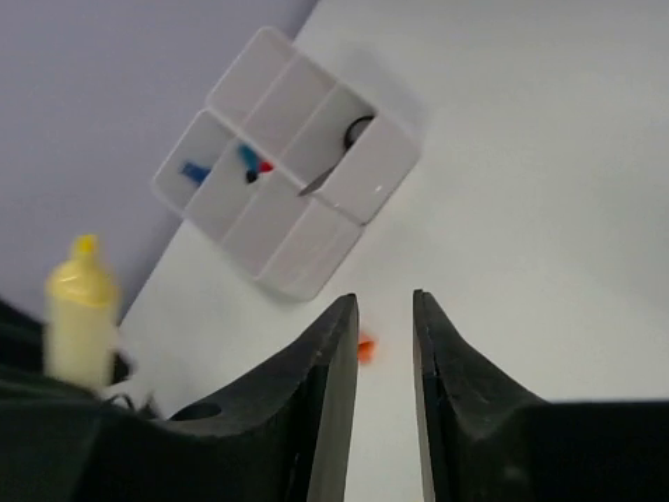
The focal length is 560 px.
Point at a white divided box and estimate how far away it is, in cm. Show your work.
Location: (287, 225)
Opposite edges: (222, 248), (344, 86)
Size in pixels = sqrt((344 - 222)**2 + (248 - 86)**2) = 203 px
True size ~ 18.3 cm
Depth = focal length * true size / size in pixels = 560 * 18.3 / 203 = 50.5 cm
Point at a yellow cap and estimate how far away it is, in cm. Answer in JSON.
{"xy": [80, 281], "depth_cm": 19.4}
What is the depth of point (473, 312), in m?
0.42
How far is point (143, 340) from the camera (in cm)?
68.1
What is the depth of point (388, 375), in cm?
44.6
